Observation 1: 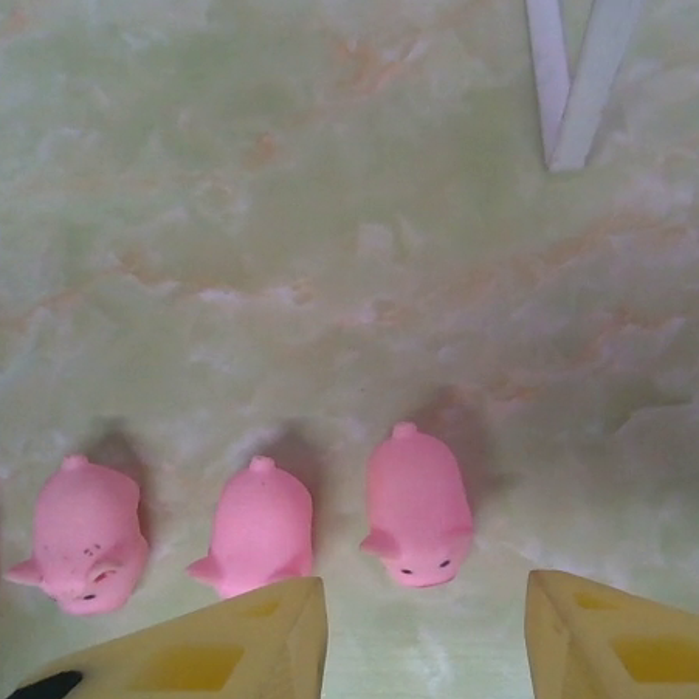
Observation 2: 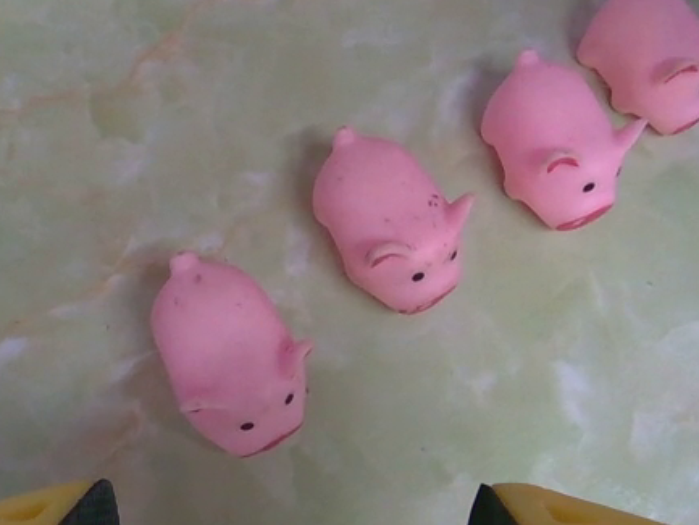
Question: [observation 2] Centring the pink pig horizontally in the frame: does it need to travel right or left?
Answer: right

